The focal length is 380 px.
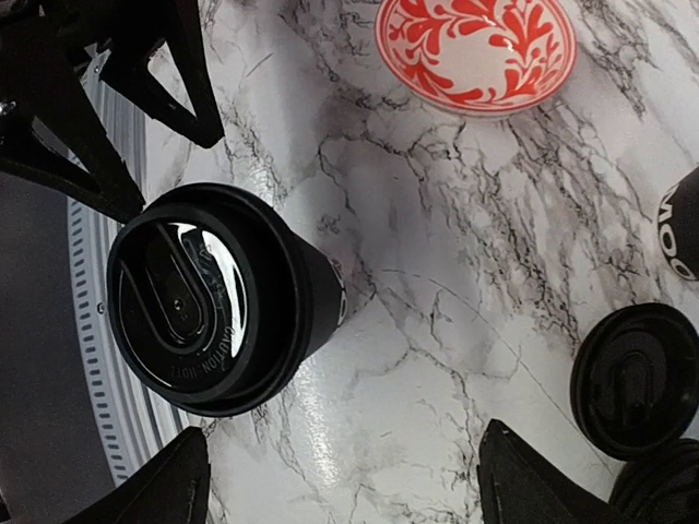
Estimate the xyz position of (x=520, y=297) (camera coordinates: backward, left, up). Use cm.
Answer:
(-20.8, -10.8, -2.3)

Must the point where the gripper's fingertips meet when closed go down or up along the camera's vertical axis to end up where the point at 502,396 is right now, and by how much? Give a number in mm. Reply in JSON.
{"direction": "down", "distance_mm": 31}

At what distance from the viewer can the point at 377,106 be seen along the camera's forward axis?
243 mm

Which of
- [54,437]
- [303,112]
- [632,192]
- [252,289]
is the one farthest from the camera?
[54,437]

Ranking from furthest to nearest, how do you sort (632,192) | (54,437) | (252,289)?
1. (54,437)
2. (632,192)
3. (252,289)

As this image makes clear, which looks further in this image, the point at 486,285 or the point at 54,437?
the point at 54,437

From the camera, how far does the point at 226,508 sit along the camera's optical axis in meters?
0.24

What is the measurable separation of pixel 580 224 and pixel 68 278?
44.3 cm

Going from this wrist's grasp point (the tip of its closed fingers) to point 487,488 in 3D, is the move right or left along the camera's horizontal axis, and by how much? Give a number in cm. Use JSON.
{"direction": "right", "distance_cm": 3.8}

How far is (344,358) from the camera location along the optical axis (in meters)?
0.23

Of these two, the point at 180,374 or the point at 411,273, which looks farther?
the point at 411,273

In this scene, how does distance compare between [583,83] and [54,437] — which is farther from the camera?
[54,437]

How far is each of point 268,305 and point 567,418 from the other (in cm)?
19.9

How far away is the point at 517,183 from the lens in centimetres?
21.4

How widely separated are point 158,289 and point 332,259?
131 millimetres

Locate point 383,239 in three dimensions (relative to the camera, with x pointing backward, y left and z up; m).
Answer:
(-0.233, -0.027, 0.012)

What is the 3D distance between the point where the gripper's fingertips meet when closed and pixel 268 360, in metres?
0.04

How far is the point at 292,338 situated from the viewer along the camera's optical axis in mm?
125

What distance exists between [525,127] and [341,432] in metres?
0.23

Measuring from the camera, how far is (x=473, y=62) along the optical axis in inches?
8.44

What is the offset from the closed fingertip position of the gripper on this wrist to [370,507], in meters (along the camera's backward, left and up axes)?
(-0.123, -0.019, -0.115)

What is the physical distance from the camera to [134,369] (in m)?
0.13

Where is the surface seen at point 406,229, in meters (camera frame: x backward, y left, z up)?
(-0.230, -0.041, 0.018)

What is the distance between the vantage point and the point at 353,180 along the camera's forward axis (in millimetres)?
242

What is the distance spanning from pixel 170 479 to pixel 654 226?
0.28 metres

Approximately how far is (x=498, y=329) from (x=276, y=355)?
0.473 feet

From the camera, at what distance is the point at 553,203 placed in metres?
0.21
